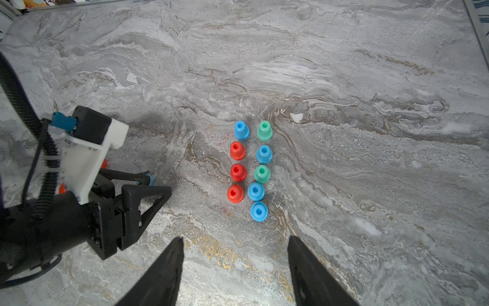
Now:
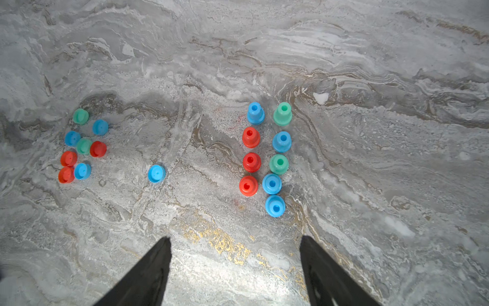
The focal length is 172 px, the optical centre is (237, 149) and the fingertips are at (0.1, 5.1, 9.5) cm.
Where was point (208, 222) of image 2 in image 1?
[198, 229]
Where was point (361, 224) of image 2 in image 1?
[335, 226]
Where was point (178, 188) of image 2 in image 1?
[172, 198]
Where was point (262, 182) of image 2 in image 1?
[248, 191]
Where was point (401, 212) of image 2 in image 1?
[369, 214]
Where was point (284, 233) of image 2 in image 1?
[268, 237]
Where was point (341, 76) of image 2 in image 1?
[313, 99]
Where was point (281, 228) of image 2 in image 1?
[265, 232]
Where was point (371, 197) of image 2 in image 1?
[342, 201]
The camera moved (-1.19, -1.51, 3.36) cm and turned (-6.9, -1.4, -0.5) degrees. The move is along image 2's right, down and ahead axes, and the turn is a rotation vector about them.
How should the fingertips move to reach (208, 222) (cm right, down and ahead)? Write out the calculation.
In image 1: (198, 229)
Lens distortion: small
With the camera's turn undone = (198, 229) rotated by (6.9, 1.4, 0.5) degrees = (204, 204)
Disparity in y = 204 - 222 = -18 px
Pixels from centre = 204 - 149 = 55 px
Depth = (focal length * move down - pixels from centre * move ahead) / disparity = (172 * (-1.51) - 55 * 3.36) / (-18) = (-259.72 - 184.8) / (-18) = -444.52 / (-18) = 24.7 cm
Right of the camera: about -4.2 cm
Down from the camera: about 9.8 cm
From the fingertips = (right, down, depth) - fingertips = (-4.2, 9.8, 24.7) - (0.1, 5.1, 9.5) = (-4.3, 4.7, 15.2) cm
Would the fingertips close on that exact spot? no
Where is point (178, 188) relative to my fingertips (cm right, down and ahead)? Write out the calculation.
In image 1: (172, 198)
Lens distortion: small
With the camera's turn undone = (172, 198) rotated by (6.9, 1.4, 0.5) degrees = (178, 175)
Disparity in y = 175 - 188 = -13 px
Pixels from centre = 175 - 149 = 26 px
Depth = (focal length * move down - pixels from centre * move ahead) / disparity = (172 * (-1.51) - 26 * 3.36) / (-13) = (-259.72 - 87.36) / (-13) = -347.08 / (-13) = 26.7 cm
Right of the camera: about -9.1 cm
Down from the camera: about 5.6 cm
From the fingertips = (right, down, depth) - fingertips = (-9.1, 5.6, 26.7) - (0.1, 5.1, 9.5) = (-9.2, 0.5, 17.2) cm
Would the fingertips close on that exact spot? no
